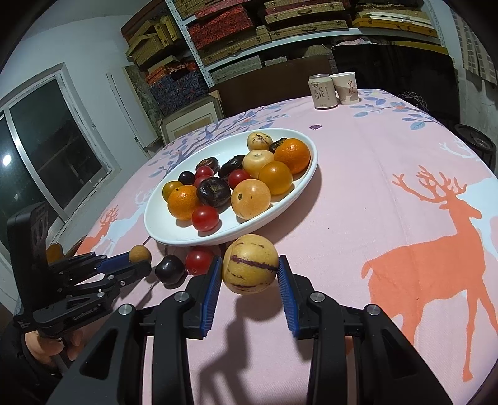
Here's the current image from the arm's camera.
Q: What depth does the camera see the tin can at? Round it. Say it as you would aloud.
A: thirty-seven centimetres
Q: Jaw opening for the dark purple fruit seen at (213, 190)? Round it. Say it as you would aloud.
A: four centimetres
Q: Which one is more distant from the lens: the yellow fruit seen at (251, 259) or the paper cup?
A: the paper cup
